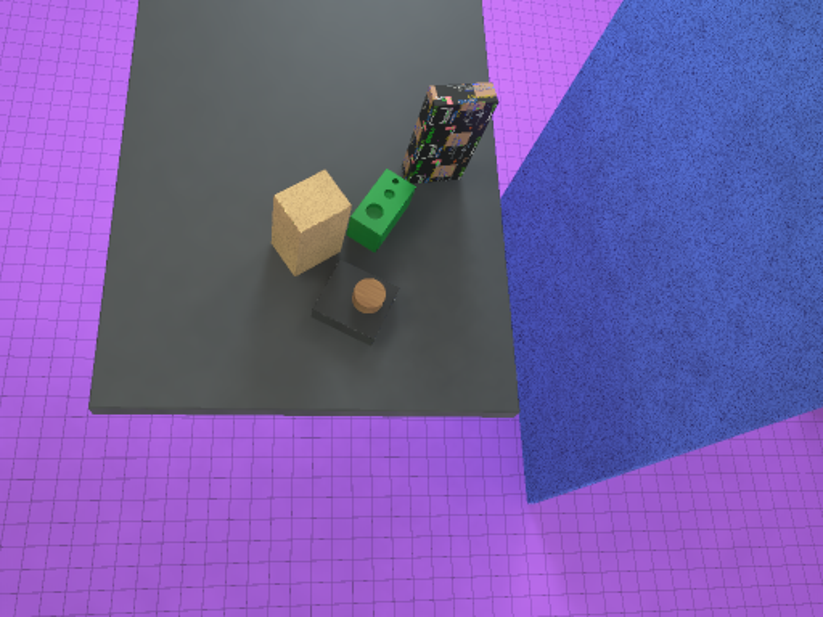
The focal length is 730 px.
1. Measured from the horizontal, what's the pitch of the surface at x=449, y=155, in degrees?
about 90°
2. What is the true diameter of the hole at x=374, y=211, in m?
about 0.022m
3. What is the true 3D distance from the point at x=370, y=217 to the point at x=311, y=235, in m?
about 0.114m
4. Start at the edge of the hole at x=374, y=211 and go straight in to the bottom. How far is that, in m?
about 0.009m
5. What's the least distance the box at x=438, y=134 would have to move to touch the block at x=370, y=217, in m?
about 0.025m
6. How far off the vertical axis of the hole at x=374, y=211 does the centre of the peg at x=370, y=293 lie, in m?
about 0.108m
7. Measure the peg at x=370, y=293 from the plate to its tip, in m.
about 0.019m
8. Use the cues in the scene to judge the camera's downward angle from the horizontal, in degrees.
about 66°
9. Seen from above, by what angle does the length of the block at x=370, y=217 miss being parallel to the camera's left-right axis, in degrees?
about 60°
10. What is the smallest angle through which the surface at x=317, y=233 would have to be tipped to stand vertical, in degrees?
about 1°
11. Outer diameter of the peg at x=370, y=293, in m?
about 0.038m
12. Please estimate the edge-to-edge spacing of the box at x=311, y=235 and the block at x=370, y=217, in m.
about 0.020m
